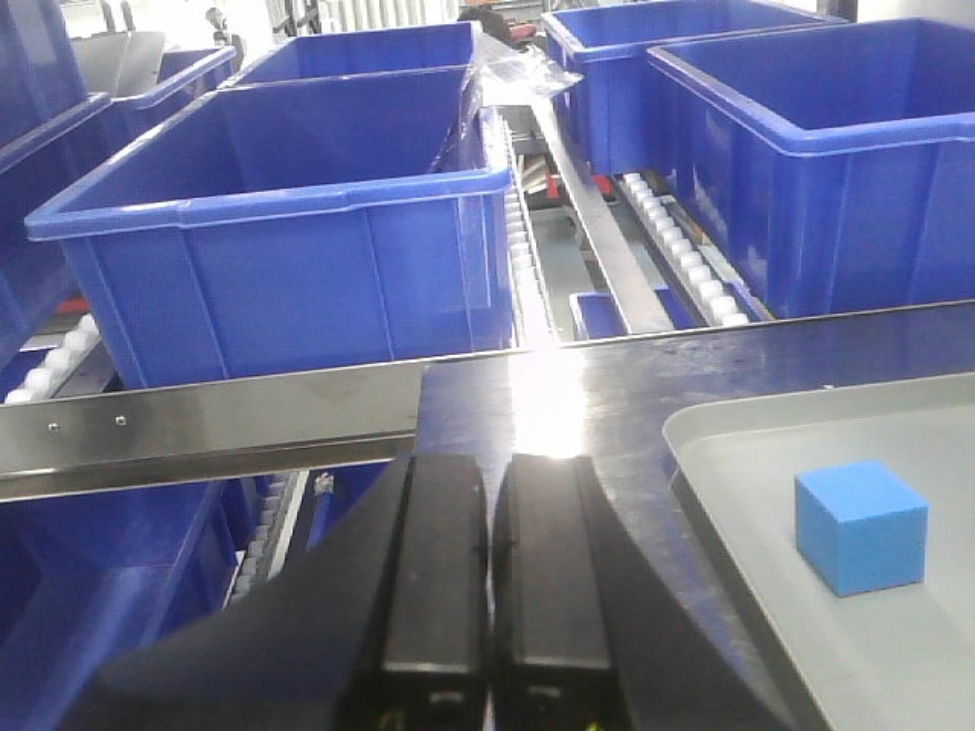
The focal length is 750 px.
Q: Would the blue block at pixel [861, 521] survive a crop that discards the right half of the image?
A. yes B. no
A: B.
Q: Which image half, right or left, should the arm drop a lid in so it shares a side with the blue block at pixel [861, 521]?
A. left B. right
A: B.
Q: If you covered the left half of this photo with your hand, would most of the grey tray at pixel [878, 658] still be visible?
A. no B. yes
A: B.
